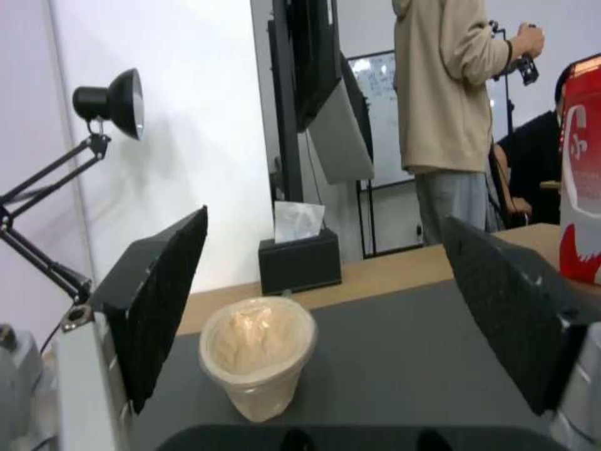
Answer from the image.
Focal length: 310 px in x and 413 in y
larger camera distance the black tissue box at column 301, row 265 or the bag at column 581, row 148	the black tissue box
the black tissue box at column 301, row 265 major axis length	19.6 centimeters
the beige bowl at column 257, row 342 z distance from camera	47.5 centimeters
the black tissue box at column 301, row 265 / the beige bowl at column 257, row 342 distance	28.8 centimeters
